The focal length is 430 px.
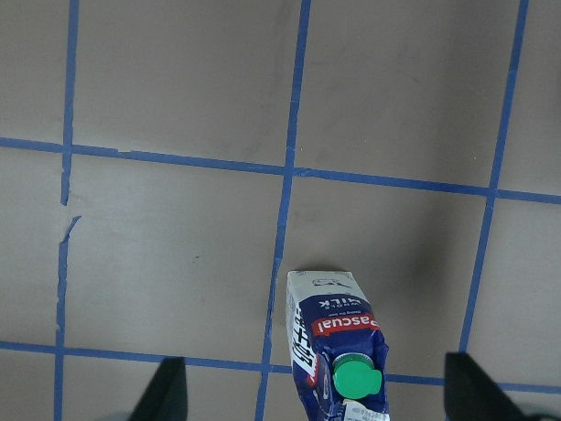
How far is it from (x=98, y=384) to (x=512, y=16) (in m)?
0.633

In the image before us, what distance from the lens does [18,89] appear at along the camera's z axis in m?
0.455

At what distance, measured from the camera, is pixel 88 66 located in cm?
45.3

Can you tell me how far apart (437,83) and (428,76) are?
0.043 feet

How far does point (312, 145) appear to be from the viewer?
0.474 m

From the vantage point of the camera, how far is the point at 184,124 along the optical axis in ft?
1.528

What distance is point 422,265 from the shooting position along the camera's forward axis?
500 millimetres

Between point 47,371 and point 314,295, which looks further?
point 47,371

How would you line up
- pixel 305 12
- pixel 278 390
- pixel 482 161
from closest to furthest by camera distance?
1. pixel 305 12
2. pixel 482 161
3. pixel 278 390

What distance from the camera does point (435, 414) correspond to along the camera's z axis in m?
0.531

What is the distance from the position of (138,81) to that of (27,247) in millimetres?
226

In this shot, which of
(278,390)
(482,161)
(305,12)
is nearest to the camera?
(305,12)

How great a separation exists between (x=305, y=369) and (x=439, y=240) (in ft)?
0.757

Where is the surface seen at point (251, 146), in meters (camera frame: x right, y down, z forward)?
(-0.032, -0.071, 0.472)

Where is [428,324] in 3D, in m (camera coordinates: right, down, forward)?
(0.178, 0.137, 0.512)

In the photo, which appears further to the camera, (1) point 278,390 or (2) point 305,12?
(1) point 278,390

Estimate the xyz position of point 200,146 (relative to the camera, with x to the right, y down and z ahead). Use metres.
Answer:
(-0.088, -0.070, 0.470)

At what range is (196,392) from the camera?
20.33 inches

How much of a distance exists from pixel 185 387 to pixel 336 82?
38.6 centimetres

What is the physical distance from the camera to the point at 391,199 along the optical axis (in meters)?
0.486

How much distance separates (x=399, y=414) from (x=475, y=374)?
461 millimetres

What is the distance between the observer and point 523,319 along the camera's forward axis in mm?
515
